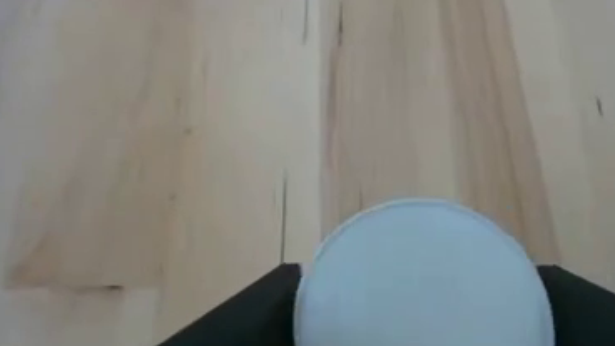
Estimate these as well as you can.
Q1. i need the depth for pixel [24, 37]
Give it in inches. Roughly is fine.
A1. 8 inches

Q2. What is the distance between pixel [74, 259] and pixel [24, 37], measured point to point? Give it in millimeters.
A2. 82 millimeters

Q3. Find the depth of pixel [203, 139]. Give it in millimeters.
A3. 176 millimeters

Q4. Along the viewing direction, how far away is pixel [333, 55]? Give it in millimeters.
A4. 189 millimeters

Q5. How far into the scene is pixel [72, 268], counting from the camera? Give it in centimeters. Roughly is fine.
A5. 16 centimeters

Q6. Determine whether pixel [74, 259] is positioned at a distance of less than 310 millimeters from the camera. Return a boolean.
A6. true

